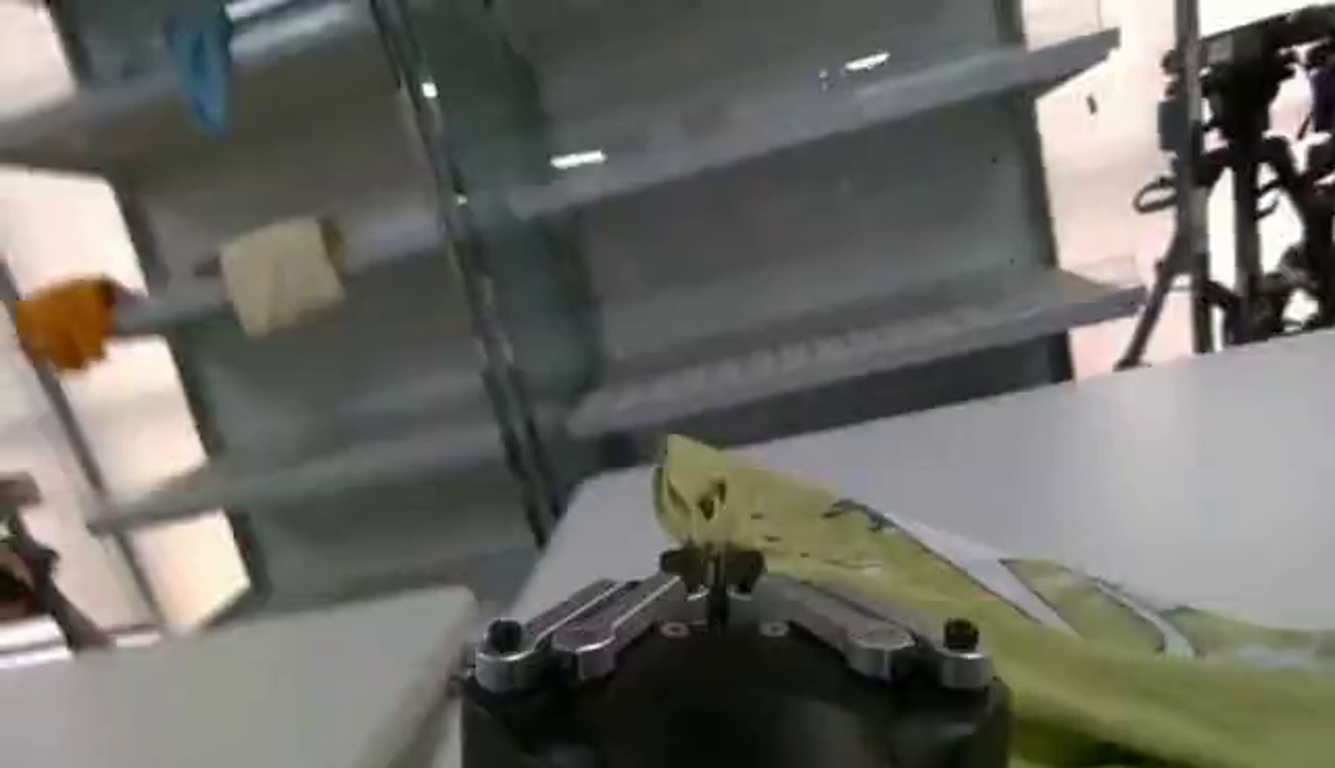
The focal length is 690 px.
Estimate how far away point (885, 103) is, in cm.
99.2
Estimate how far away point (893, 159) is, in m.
1.326
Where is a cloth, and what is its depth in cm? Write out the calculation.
Location: (280, 272)
Opposite edges: (228, 294), (339, 253)
Size in the image = √((339 - 228)² + (294 - 253)²) = 118 px
Physical size ≈ 20.1 cm
Depth = focal length × physical size / size in the image = 690 × 20.1 / 118 = 117.5 cm
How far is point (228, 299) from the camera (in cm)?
118.4
